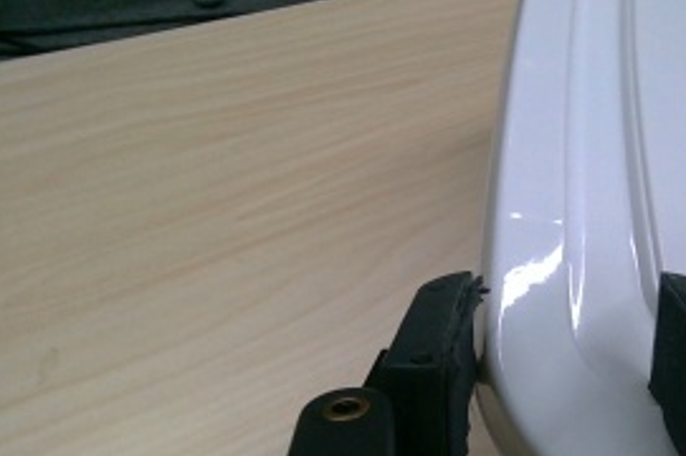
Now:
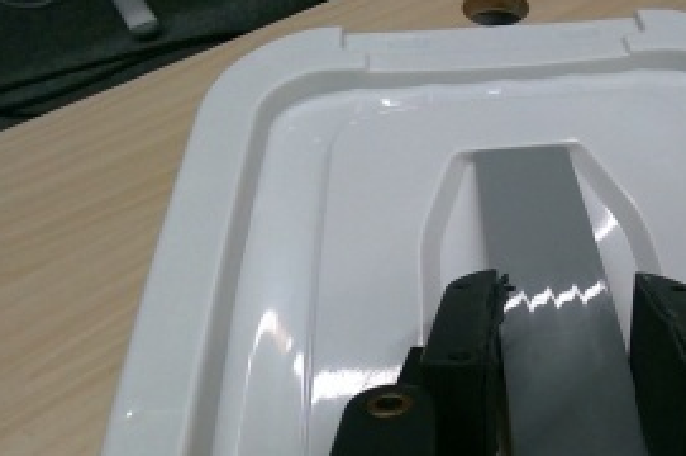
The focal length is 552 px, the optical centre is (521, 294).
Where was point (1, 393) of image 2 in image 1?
[212, 228]
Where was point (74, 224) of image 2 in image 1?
[263, 107]
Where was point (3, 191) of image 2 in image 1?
[199, 72]
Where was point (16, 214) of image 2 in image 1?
[212, 91]
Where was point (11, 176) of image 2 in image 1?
[205, 61]
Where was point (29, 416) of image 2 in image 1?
[237, 249]
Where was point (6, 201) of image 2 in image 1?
[202, 80]
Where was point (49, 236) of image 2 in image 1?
[242, 113]
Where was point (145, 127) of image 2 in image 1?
[320, 42]
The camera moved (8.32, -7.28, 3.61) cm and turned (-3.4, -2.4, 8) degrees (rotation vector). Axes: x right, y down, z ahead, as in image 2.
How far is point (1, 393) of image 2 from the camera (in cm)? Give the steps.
In image 1: (212, 228)
Lens distortion: small
Without the rotation = (212, 228) rotated by (3.4, 2.4, -8) degrees = (231, 238)
Shift in x = 231 - 1 = 230 px
Pixels from centre = 231 - 521 = -290 px
Depth = (focal length * move right - pixels from centre * move ahead) / shift = (552 * 8.32 - (-290) * 3.61) / 230 = (4592.64 - (-1046.9)) / 230 = 5639.54 / 230 = 24.5 cm
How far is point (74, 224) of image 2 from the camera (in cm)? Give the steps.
In image 1: (263, 107)
Lens distortion: small
Without the rotation = (263, 107) rotated by (3.4, 2.4, -8) degrees = (260, 110)
Shift in x = 260 - 74 = 186 px
Pixels from centre = 260 - 521 = -261 px
Depth = (focal length * move right - pixels from centre * move ahead) / shift = (552 * 8.32 - (-261) * 3.61) / 186 = (4592.64 - (-942.21)) / 186 = 5534.85 / 186 = 29.8 cm
